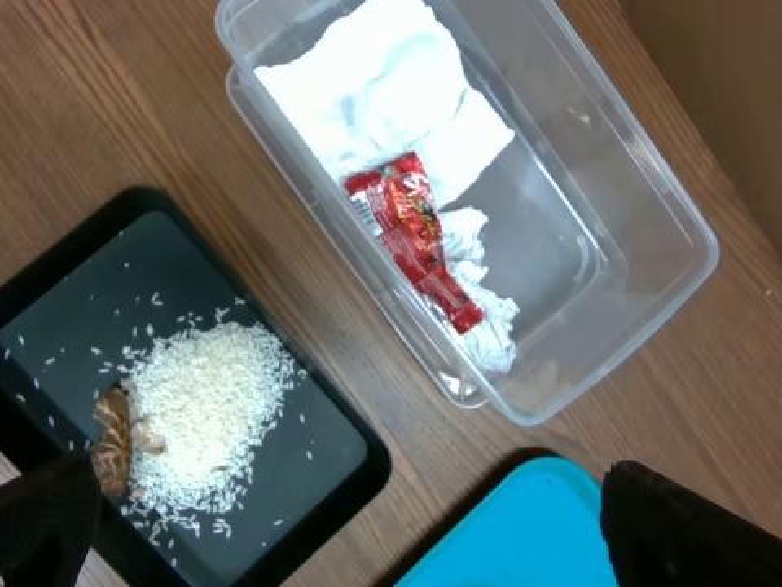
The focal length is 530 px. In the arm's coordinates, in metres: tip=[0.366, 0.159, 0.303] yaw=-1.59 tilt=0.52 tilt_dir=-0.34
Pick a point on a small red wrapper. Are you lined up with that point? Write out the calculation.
Small red wrapper: at (390, 193)
Going straight down, the gripper lands at: (278, 355)
Error right in the picture ≈ 0.076 m
Error up in the picture ≈ 0.117 m
Picture right, in the arm's axes = (cos(yaw), sin(yaw)) = (cos(-1.59), sin(-1.59)) = (-0.019, -1.000)
Picture up, in the arm's axes = (-sin(yaw), cos(yaw)) = (1.000, -0.019)
Move = error right · picture right + error up · picture up = 0.076 · (-0.019, -1.000) + 0.117 · (1.000, -0.019) = (0.116, -0.078) m
Target = tip + move = (0.366, 0.159) + (0.116, -0.078) = (0.482, 0.081) m
Length of the move = √(0.116² + (-0.078)²) = 0.140 m
Lined up (within 0.02 m)? 0.140 ≥ 0.02, so no
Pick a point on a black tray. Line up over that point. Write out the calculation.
Black tray: at (75, 304)
Going straight down, the gripper lands at: (278, 355)
Error right in the picture ≈ -0.144 m
Error up in the picture ≈ 0.035 m
Picture right, in the arm's axes = (cos(yaw), sin(yaw)) = (cos(-1.59), sin(-1.59)) = (-0.019, -1.000)
Picture up, in the arm's axes = (-sin(yaw), cos(yaw)) = (1.000, -0.019)
Move = error right · picture right + error up · picture up = -0.144 · (-0.019, -1.000) + 0.035 · (1.000, -0.019) = (0.038, 0.143) m
Target = tip + move = (0.366, 0.159) + (0.038, 0.143) = (0.404, 0.302) m
Length of the move = √(0.038² + 0.143²) = 0.148 m
Already lined up (within 0.02 m)? 0.148 ≥ 0.02, so no
